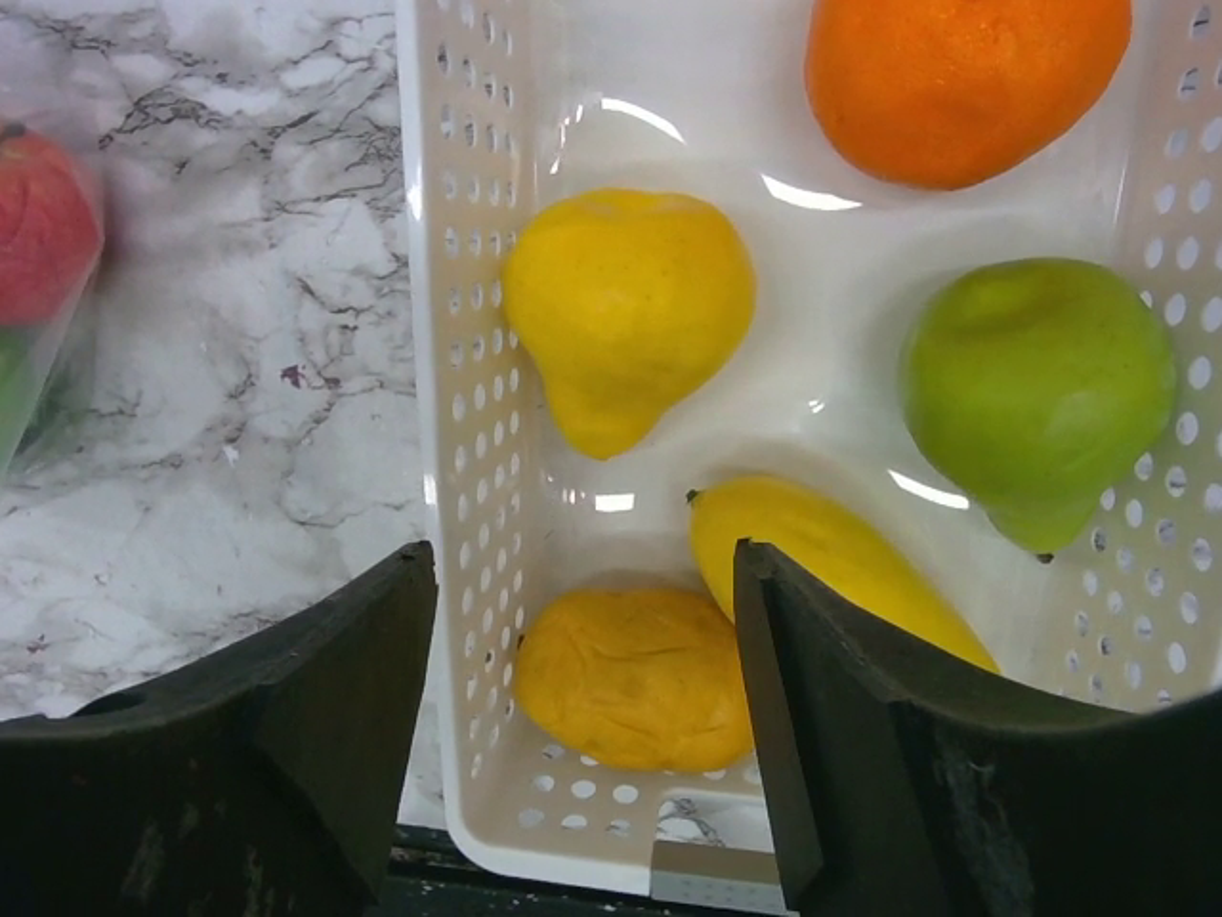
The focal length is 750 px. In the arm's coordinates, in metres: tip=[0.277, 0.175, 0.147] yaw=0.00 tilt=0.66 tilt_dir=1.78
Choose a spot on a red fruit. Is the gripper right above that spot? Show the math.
Red fruit: at (48, 218)
Where the gripper would land: (659, 437)
Gap right in the picture ≈ -0.202 m
Gap up in the picture ≈ 0.081 m
Picture right, in the arm's axes = (cos(yaw), sin(yaw)) = (cos(0.00), sin(0.00)) = (1.000, 0.000)
Picture up, in the arm's axes = (-sin(yaw), cos(yaw)) = (0.000, 1.000)
Move = gap right · picture right + gap up · picture up = -0.202 · (1.000, 0.000) + 0.081 · (0.000, 1.000) = (-0.202, 0.081) m
New position = tip + move = (0.277, 0.175) + (-0.202, 0.081) = (0.075, 0.256) m
Distance to move = √((-0.202)² + 0.081²) = 0.218 m
Lined up (within 0.02 m)? 0.218 ≥ 0.02, so no
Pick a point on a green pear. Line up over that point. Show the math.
Green pear: at (1037, 363)
Where the gripper would land: (659, 437)
Gap right in the picture ≈ 0.103 m
Gap up in the picture ≈ 0.033 m
Picture right, in the arm's axes = (cos(yaw), sin(yaw)) = (cos(0.00), sin(0.00)) = (1.000, 0.000)
Picture up, in the arm's axes = (-sin(yaw), cos(yaw)) = (0.000, 1.000)
Move = gap right · picture right + gap up · picture up = 0.103 · (1.000, 0.000) + 0.033 · (0.000, 1.000) = (0.103, 0.033) m
New position = tip + move = (0.277, 0.175) + (0.103, 0.033) = (0.380, 0.208) m
Distance to move = √(0.103² + 0.033²) = 0.108 m
Lined up before moving (within 0.02 m)? 0.108 ≥ 0.02, so no
